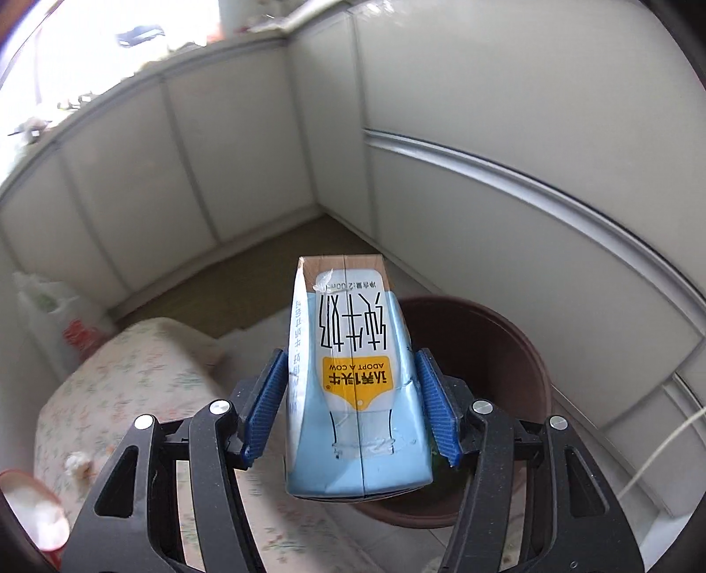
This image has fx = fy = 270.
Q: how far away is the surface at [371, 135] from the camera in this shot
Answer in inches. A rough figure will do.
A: 21in
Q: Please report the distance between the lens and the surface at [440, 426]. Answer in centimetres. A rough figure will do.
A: 8cm
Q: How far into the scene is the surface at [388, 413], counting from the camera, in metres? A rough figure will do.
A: 0.10m
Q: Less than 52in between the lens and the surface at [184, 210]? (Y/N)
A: Y
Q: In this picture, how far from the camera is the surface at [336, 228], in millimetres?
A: 1003mm
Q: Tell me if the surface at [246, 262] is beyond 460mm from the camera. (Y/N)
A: Y
